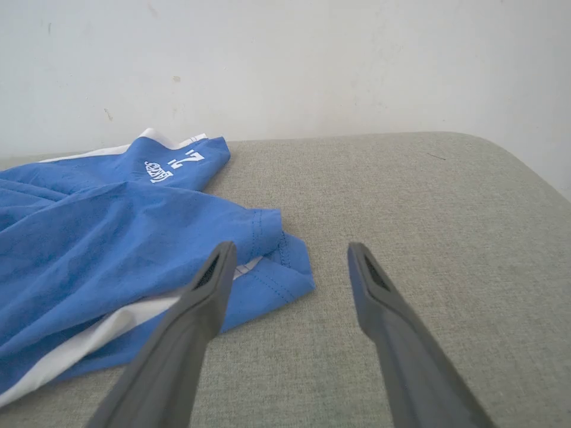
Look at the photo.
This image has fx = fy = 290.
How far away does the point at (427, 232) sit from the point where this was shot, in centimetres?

22.9 cm

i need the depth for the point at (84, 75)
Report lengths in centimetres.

43.0 cm

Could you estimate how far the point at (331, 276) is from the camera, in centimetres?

19.6 cm

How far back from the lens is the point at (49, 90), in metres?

0.441 m

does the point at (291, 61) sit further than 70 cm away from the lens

no

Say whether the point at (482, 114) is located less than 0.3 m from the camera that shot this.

no

